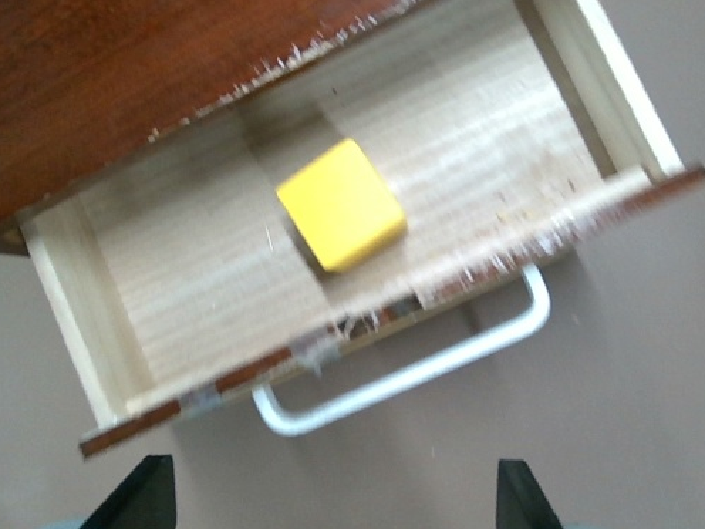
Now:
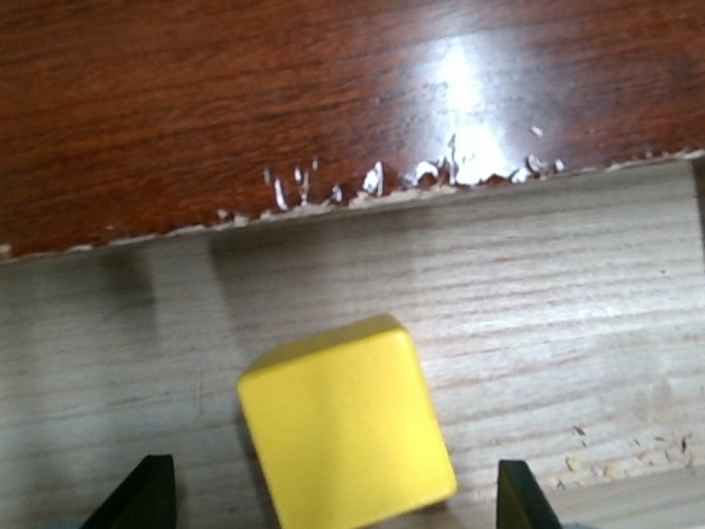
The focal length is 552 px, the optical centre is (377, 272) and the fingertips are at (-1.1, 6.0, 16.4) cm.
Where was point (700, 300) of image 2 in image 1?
[552, 94]
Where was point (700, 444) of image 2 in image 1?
[582, 181]
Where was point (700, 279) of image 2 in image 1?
[548, 81]
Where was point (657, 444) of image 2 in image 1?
[554, 191]
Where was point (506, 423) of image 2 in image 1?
[452, 204]
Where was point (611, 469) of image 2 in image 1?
[529, 215]
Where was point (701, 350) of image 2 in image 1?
[564, 125]
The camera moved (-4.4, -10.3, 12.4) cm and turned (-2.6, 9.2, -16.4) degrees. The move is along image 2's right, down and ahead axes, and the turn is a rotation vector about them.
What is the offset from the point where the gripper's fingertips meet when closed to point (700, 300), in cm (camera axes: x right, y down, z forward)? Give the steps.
In image 1: (552, 94)
Lens distortion: small
With the camera's turn undone = (552, 94) rotated by (2.6, -9.2, 16.4) degrees = (506, 118)
Parallax in x = 506 − 700 = -194 px
Pixels from centre = 506 − 377 = 129 px
Depth = (focal length × move right − pixels from centre × move ahead) ÷ parallax = (552 × (-4.4) − 129 × 12.4) ÷ (-194) = (-2428.8 − 1599.6) ÷ (-194) = -4028.4 ÷ (-194) = 20.8 cm
Right of the camera = (x − centre x) × depth ÷ focal length = (700 − 377) × 20.8 ÷ 552 = 12.2 cm
Down from the camera = (y − centre y) × depth ÷ focal length = (300 − 272) × 20.8 ÷ 552 = 1.1 cm
From the fingertips = (right, down, depth) − fingertips = (12.2, 1.1, 20.8) − (-1.1, 6.0, 16.4) = (13.3, -4.9, 4.4) cm
If I closed now, would that point be between the fingertips? no
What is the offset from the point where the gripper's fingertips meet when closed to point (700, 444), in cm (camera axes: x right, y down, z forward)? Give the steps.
In image 1: (582, 181)
Lens distortion: small
With the camera's turn undone = (582, 181) rotated by (2.6, -9.2, 16.4) degrees = (508, 207)
Parallax in y = 207 − 444 = -237 px
Pixels from centre = 207 − 272 = -65 px
Depth = (focal length × move down − pixels from centre × move ahead) ÷ parallax = (552 × (-10.3) − (-65) × 12.4) ÷ (-237) = (-5685.6 − (-806)) ÷ (-237) = -4879.6 ÷ (-237) = 20.6 cm
Right of the camera ≈ 12.2 cm
Down from the camera ≈ 6.5 cm
From the fingertips = (right, down, depth) − fingertips = (12.2, 6.5, 20.6) − (-1.1, 6.0, 16.4) = (13.3, 0.5, 4.2) cm
If I closed now, would that point be between the fingertips? no
